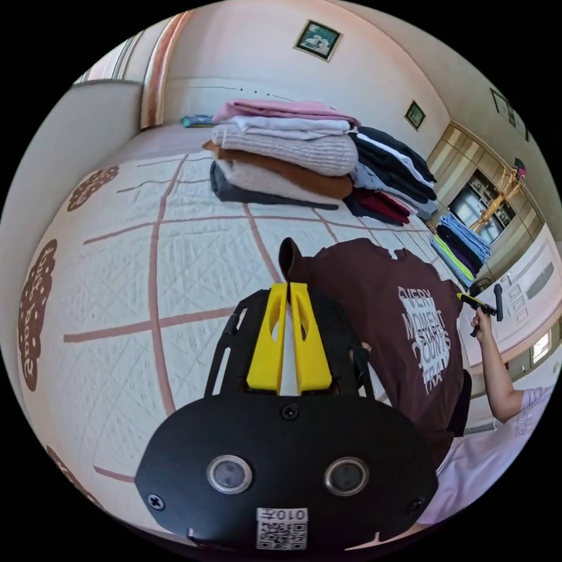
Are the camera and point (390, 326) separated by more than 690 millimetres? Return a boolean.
false
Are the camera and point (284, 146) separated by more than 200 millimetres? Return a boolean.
true
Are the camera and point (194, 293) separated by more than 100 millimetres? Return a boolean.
true
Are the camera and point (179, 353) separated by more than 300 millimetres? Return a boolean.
false
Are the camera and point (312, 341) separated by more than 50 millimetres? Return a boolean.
true
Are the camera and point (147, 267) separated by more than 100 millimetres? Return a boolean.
true
